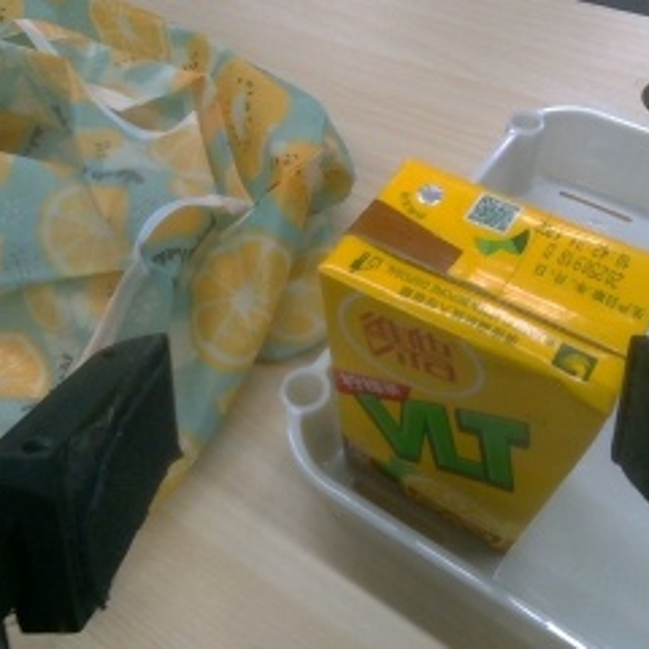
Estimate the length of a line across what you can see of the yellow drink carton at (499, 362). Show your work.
Physical size: about 6.1 cm
Edges: (321, 273), (606, 416)
Size in pixels = sqrt((606 - 321)^2 + (416 - 273)^2) = 319 px
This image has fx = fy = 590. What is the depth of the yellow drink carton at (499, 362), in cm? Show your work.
Distance from the camera = focal length * physical size / size in pixels = 590 * 6.1 / 319 = 11.3 cm
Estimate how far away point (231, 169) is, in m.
0.23
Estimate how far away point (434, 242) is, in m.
0.12
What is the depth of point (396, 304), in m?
0.12
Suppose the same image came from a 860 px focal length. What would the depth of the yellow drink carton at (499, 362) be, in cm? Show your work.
Distance from the camera = focal length * physical size / size in pixels = 860 * 6.1 / 319 = 16.4 cm
